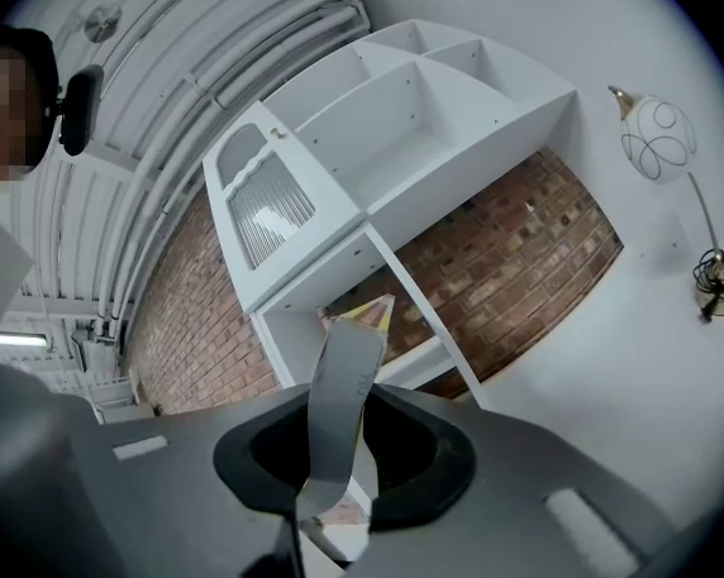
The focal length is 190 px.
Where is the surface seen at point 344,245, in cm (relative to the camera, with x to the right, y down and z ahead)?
(-2.8, -7.2, 31.2)

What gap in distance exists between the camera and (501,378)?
0.410m

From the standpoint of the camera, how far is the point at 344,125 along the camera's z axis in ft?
1.383

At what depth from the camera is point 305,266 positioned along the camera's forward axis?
32.6 cm

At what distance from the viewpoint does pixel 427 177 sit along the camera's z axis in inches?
11.37

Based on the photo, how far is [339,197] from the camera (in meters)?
0.302

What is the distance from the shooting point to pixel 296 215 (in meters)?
0.339

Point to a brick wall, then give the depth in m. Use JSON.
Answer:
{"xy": [513, 252], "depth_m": 0.490}

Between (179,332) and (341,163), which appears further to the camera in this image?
(179,332)

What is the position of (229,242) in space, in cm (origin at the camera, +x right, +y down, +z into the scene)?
(-30.5, -10.9, 37.8)

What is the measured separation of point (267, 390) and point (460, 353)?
2.542 ft

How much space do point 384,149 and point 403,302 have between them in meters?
0.509

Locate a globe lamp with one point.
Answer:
(656, 138)

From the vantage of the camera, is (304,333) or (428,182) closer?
(428,182)

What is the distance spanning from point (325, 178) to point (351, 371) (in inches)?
13.36

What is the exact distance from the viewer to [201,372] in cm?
84.4

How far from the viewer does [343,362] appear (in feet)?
0.262

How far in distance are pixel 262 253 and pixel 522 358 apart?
26.59 inches
